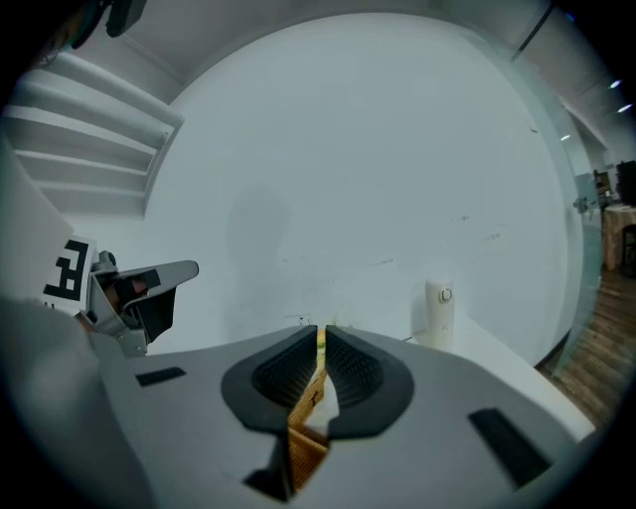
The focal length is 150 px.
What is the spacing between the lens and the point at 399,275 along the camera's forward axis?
370 mm

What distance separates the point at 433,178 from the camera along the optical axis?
0.321 meters

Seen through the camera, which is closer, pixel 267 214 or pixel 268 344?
pixel 268 344

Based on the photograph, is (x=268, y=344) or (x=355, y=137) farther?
(x=355, y=137)

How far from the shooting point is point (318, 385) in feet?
0.760

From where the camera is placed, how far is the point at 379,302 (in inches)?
15.25

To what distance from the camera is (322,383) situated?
24.0 cm

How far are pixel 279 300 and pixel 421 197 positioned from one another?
50.7 cm

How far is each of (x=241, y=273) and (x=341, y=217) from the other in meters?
0.374

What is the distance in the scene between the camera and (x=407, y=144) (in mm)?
325

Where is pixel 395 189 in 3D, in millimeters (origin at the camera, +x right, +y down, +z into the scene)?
(199, -166, 350)

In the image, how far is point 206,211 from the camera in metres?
0.494

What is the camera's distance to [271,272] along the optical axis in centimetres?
45.1

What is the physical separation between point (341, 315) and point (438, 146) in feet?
1.856

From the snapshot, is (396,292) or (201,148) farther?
(201,148)

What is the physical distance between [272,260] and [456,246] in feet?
1.750

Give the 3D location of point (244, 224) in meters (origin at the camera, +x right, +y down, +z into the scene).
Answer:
(-0.242, -0.094, 0.458)
